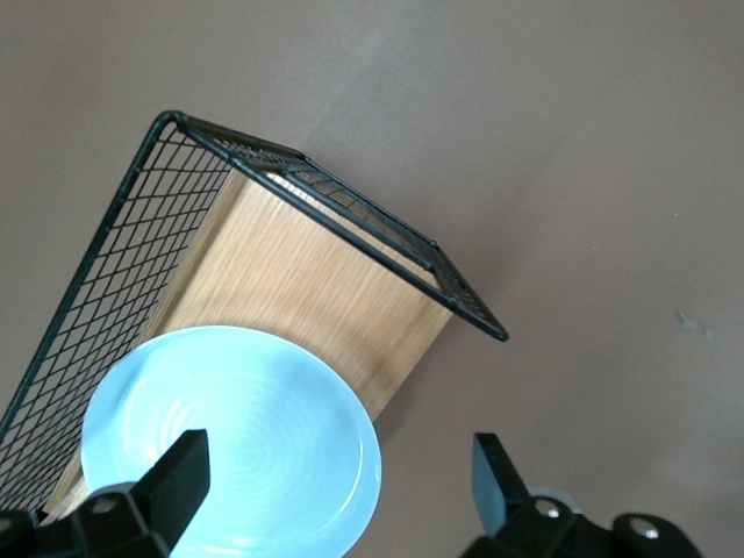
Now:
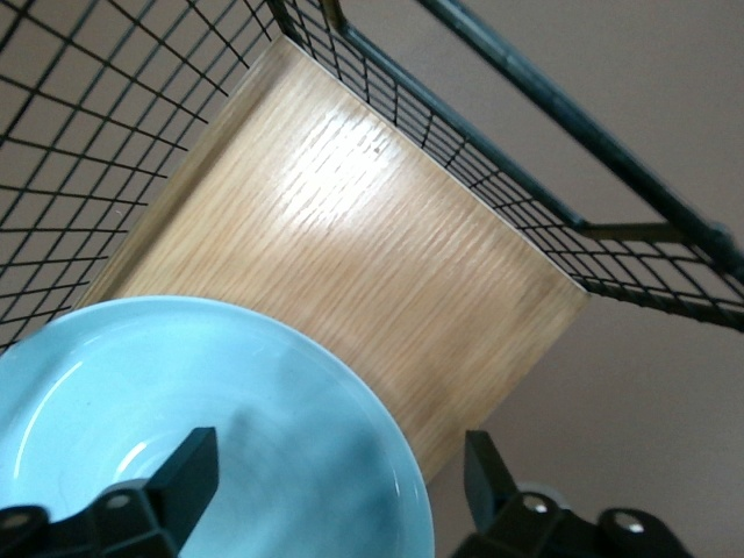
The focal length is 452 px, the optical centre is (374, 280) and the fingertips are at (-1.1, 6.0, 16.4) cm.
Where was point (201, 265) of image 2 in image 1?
[217, 300]
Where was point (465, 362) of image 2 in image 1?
[391, 341]
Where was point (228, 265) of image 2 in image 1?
[234, 298]
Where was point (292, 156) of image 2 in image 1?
[264, 226]
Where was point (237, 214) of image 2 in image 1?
[235, 266]
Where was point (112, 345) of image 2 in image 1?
[170, 356]
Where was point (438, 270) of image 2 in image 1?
[366, 287]
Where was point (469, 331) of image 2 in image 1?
[390, 323]
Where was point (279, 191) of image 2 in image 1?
[258, 248]
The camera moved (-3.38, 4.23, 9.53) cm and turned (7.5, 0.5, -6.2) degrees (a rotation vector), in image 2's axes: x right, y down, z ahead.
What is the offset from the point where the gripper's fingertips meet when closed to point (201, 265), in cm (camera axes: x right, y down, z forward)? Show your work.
Match in image 1: (217, 300)
Lens distortion: small
With the camera's turn undone = (217, 300) rotated by (-7.5, -0.5, 6.2) degrees = (206, 342)
Parallax in y = 342 − 265 = 77 px
Pixels from centre = 342 − 280 = 62 px
Depth = (focal length × move down − pixels from centre × move ahead) / parallax = (452 × 4.23 − 62 × 9.53) / 77 = (1911.96 − 590.86) / 77 = 1321.1 / 77 = 17.2 cm
Right of the camera = (x − centre x) × depth / focal length = (201 − 374) × 17.2 / 452 = -6.6 cm
Down from the camera = (y − centre y) × depth / focal length = (265 − 280) × 17.2 / 452 = -0.6 cm
Offset = (right, down, depth) − fingertips = (-6.6, -0.6, 17.2) − (-1.1, 6.0, 16.4) = (-5.5, -6.6, 0.8) cm
Would the fingertips close on that exact spot? no
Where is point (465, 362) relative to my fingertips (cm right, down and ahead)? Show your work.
Match in image 1: (391, 341)
Lens distortion: small
With the camera's turn undone = (391, 341) rotated by (-7.5, -0.5, 6.2) degrees = (377, 404)
Parallax in x = 377 − 465 = -88 px
Pixels from centre = 377 − 374 = 3 px
Depth = (focal length × move right − pixels from centre × move ahead) / parallax = (452 × (-3.38) − 3 × 9.53) / (-88) = (-1527.76 − 28.59) / (-88) = -1556.35 / (-88) = 17.7 cm
Right of the camera = (x − centre x) × depth / focal length = (465 − 374) × 17.7 / 452 = 3.6 cm
Down from the camera = (y − centre y) × depth / focal length = (362 − 280) × 17.7 / 452 = 3.2 cm
Offset = (right, down, depth) − fingertips = (3.6, 3.2, 17.7) − (-1.1, 6.0, 16.4) = (4.7, -2.8, 1.3) cm
Would the fingertips close on that exact spot? no
